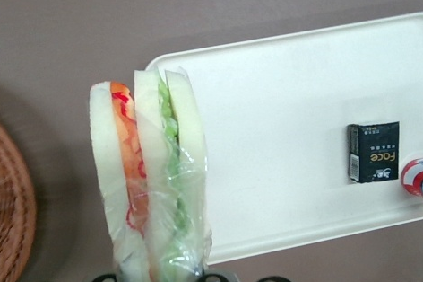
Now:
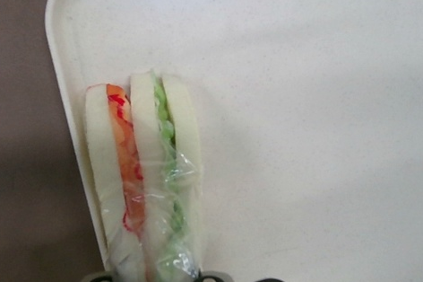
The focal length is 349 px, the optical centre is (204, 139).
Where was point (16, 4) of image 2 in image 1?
[128, 74]
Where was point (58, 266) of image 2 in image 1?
hidden
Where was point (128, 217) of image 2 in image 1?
moved
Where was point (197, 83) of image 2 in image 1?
[206, 108]
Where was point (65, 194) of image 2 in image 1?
hidden
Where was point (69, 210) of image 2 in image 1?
hidden
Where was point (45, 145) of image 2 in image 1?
hidden
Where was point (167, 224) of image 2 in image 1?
moved
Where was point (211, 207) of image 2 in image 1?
[213, 165]
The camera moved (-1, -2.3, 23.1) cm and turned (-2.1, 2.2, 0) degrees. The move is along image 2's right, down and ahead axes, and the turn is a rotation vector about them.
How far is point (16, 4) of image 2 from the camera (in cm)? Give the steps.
Match in image 1: (128, 74)
Lens distortion: small
Corrected for the turn = (128, 74) rotated by (2.1, -2.2, 0) degrees = (113, 60)
Disparity in x = 113 - 16 = 97 px
Pixels from centre = 113 - 204 = -91 px
Depth = (focal length * move right - pixels from centre * move ahead) / disparity = (349 * (-1) - (-91) * 23.1) / 97 = (-349 - (-2102.1)) / 97 = 1753.1 / 97 = 18.1 cm
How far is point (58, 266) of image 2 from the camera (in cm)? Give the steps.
Match in image 1: hidden, so can't triangulate
Estimated depth: about 20.4 cm
